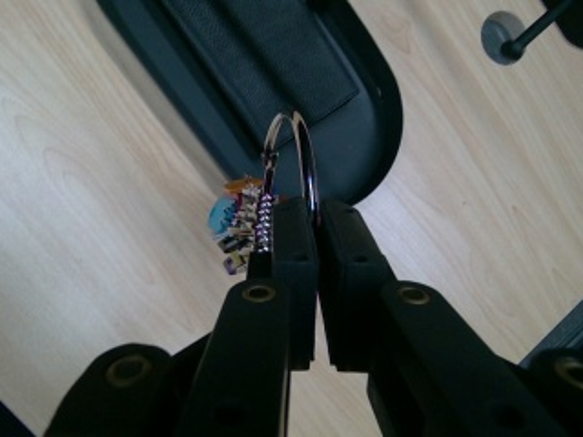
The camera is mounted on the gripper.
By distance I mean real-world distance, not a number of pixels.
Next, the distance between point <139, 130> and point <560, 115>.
Best guess: 387 millimetres.
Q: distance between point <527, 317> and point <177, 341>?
Around 325 millimetres, point to point.
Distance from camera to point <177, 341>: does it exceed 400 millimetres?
No
